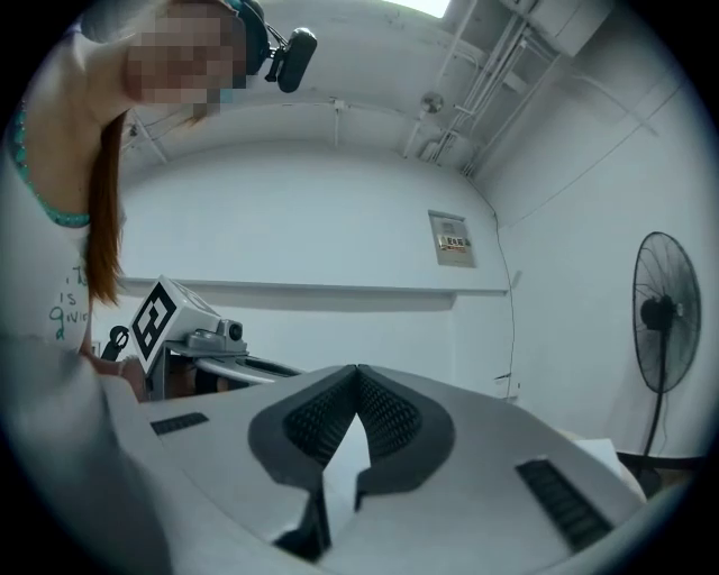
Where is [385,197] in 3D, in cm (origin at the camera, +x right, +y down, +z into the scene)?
(22.2, -74.1, 137.6)

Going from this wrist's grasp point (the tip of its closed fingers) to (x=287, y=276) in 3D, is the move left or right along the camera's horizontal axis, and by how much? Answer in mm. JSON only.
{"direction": "left", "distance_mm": 470}

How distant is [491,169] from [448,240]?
3.923 ft

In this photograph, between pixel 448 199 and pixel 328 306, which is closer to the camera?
pixel 328 306

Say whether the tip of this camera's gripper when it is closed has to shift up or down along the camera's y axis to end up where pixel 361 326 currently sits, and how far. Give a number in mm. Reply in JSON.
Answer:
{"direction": "down", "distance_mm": 260}

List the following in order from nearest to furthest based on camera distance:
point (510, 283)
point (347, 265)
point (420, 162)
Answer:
point (347, 265), point (510, 283), point (420, 162)

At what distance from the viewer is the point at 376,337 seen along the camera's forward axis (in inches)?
46.53

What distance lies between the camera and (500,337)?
123.2 cm

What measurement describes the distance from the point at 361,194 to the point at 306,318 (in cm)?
108.0

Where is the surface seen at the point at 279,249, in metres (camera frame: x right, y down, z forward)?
(-0.558, -0.224, 1.094)

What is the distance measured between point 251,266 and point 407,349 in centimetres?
125.4

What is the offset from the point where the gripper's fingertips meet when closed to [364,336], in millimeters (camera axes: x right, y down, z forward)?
(37, 331, 1065)

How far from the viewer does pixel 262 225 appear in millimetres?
1120

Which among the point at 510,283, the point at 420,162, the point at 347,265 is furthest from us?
the point at 420,162

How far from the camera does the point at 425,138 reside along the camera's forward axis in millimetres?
1440

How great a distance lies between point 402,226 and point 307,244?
0.758 meters

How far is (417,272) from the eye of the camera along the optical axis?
1221mm

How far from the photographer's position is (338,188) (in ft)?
4.334

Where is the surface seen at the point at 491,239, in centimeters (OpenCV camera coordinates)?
(136.1, -44.2, 148.0)

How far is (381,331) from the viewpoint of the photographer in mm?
1198

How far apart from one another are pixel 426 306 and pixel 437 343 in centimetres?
31.2

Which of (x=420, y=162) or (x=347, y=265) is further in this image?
(x=420, y=162)

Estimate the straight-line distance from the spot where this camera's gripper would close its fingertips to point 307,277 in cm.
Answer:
102.9

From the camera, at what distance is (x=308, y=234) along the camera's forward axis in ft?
3.805

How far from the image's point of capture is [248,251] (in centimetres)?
105.3

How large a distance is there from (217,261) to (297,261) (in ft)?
1.970

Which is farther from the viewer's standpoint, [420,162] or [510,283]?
[420,162]
